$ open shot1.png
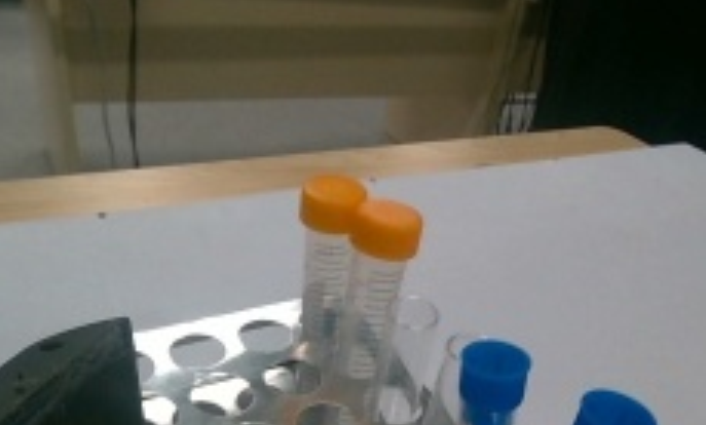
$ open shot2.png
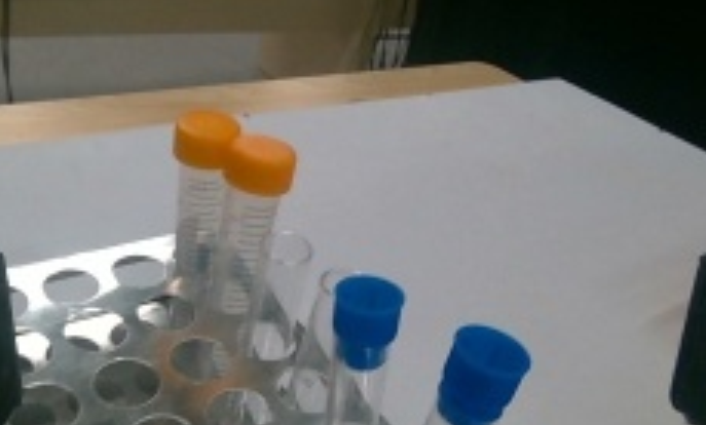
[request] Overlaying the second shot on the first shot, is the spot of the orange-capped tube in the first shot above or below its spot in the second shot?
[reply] below
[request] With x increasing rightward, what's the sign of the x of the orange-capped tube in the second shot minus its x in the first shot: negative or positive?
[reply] negative
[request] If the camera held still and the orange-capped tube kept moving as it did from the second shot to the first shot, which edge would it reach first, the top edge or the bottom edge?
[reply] the bottom edge
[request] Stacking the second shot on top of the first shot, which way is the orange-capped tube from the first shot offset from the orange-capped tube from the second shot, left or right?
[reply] right
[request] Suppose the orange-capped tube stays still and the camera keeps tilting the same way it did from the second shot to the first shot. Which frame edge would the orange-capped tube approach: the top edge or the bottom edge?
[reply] the bottom edge
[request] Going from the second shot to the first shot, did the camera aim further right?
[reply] no
